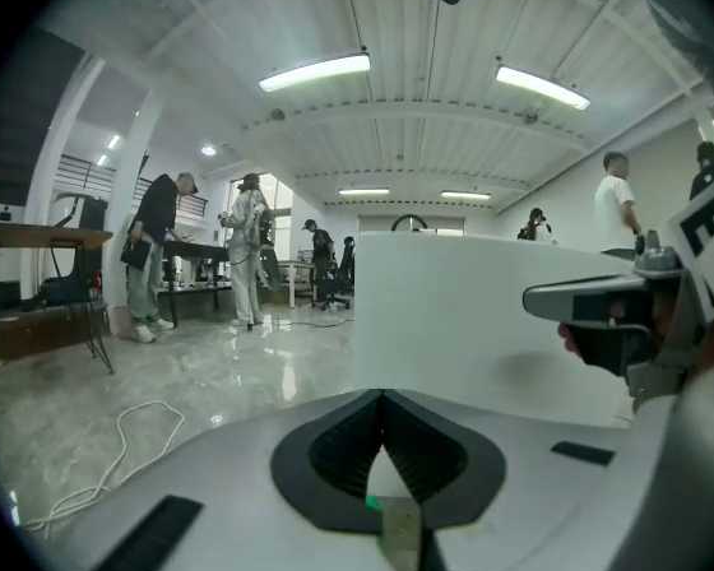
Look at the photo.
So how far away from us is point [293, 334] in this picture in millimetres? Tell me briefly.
Estimated at 1695 millimeters.
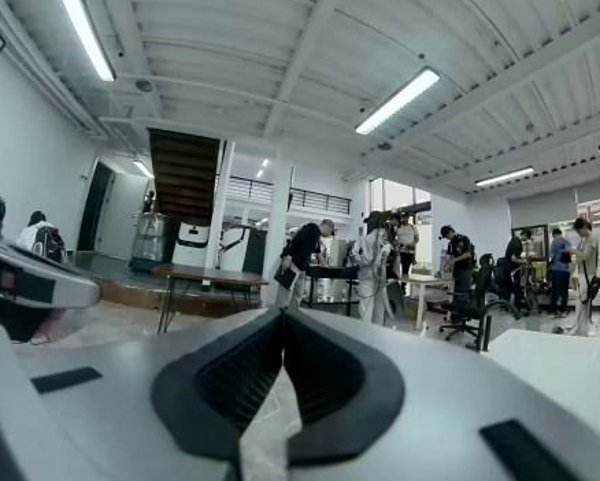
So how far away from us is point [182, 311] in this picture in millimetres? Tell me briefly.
Estimated at 2583 millimeters.
